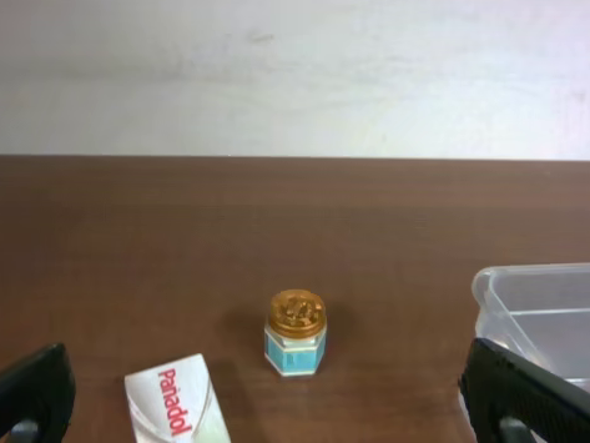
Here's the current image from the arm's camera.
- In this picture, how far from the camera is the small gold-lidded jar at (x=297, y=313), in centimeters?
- 26.8 cm from the camera.
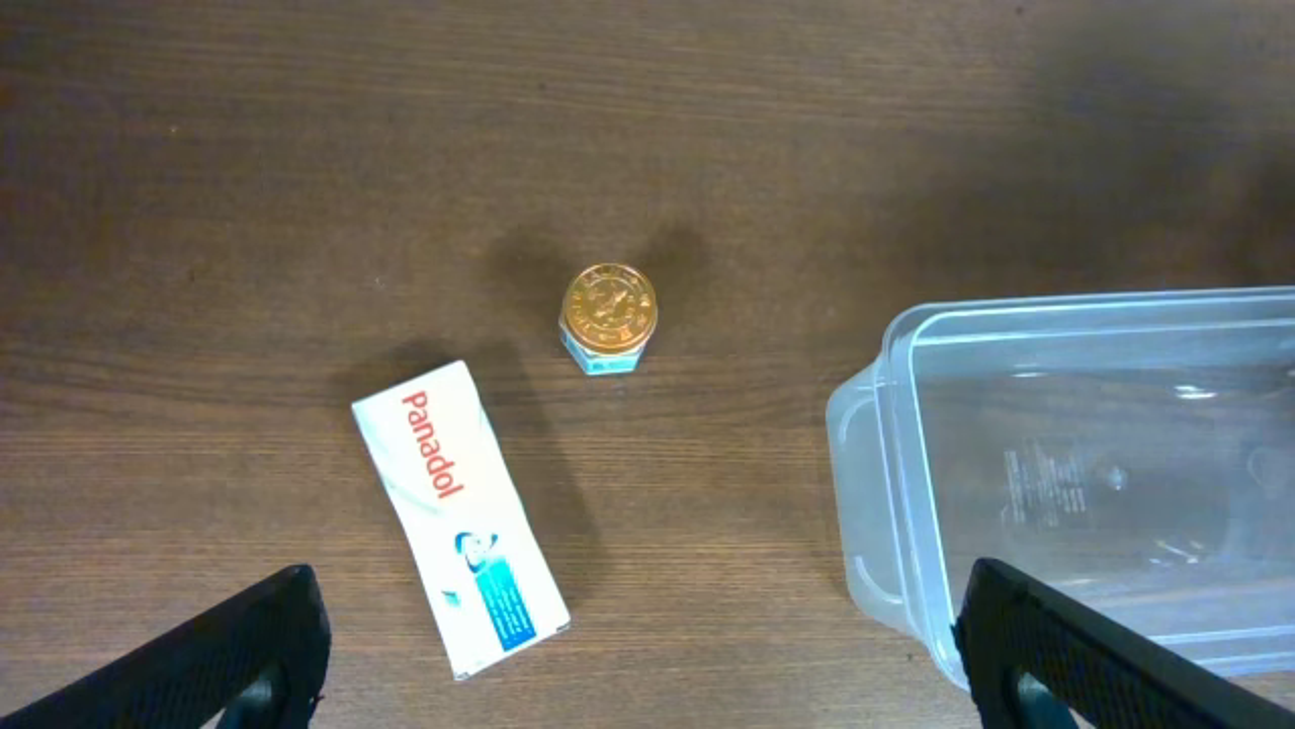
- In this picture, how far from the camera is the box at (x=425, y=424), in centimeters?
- 27.7 cm from the camera.
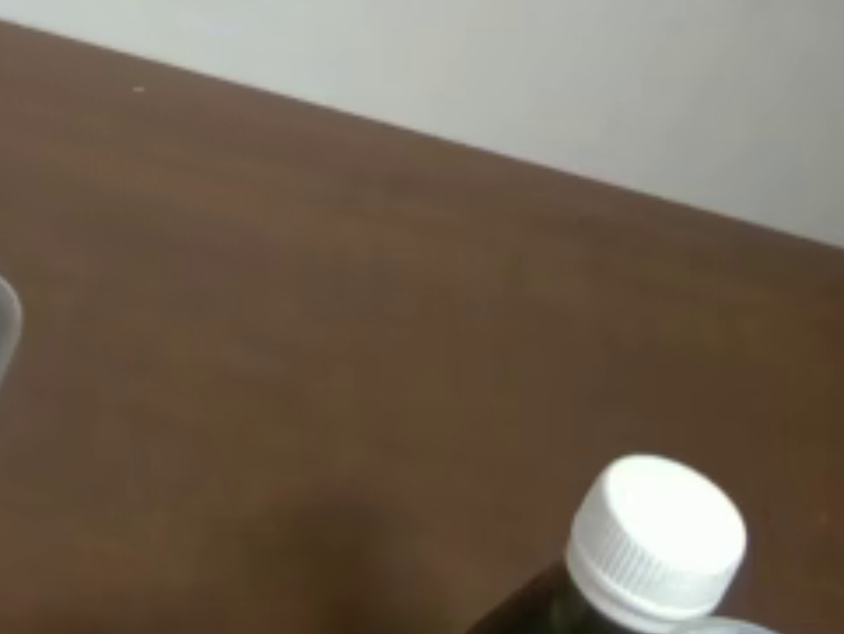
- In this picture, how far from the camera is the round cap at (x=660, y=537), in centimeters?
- 21.3 cm from the camera.
